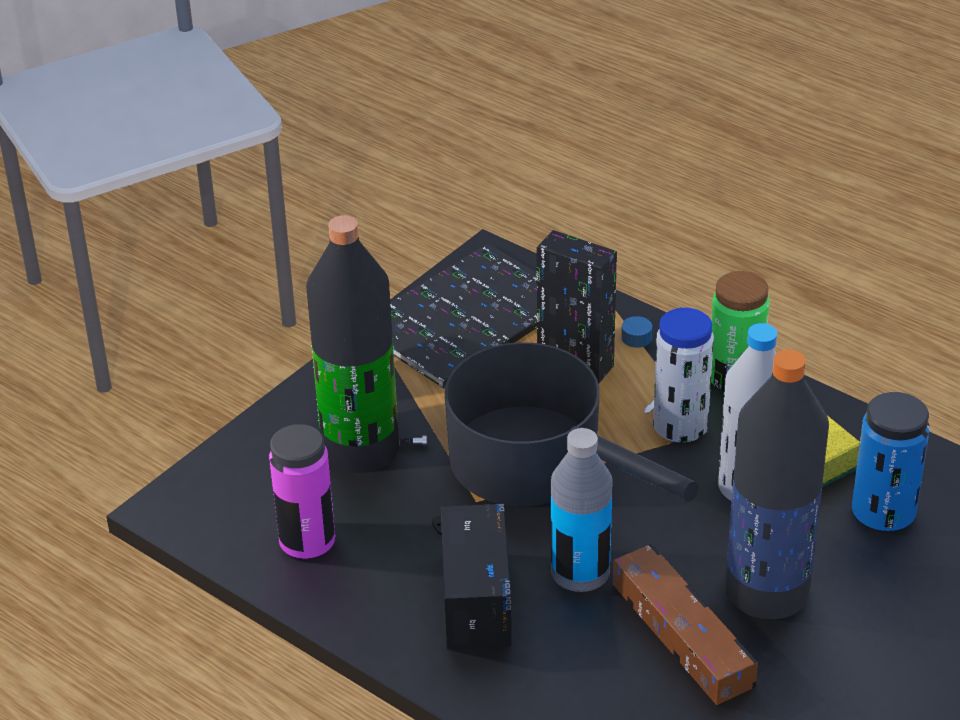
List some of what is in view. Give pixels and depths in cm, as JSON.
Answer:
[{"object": "bottle", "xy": [776, 493], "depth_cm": 202.0}, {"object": "jar", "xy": [302, 491], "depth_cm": 214.4}]

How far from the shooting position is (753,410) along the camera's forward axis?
1.998m

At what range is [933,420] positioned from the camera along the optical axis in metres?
3.752

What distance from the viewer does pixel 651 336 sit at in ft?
8.131

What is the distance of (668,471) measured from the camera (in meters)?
2.131

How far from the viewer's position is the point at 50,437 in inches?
148.29

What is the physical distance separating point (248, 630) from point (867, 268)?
1483 mm

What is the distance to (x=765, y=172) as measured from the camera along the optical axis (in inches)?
171.75

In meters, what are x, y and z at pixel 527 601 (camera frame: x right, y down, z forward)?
(0.049, 0.251, 2.160)

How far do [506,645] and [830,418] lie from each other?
0.471 m

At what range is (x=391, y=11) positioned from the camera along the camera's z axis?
16.088 ft

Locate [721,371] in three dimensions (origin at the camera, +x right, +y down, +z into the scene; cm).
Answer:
(27.8, 1.3, 238.6)

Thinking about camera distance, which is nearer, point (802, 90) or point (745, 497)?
point (745, 497)

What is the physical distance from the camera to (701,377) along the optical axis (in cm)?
228.0

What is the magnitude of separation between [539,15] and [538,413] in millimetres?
2644

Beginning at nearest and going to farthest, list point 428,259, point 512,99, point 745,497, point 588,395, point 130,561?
1. point 745,497
2. point 588,395
3. point 130,561
4. point 428,259
5. point 512,99

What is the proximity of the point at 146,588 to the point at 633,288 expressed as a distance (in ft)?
3.835

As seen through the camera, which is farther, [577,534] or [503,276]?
[503,276]
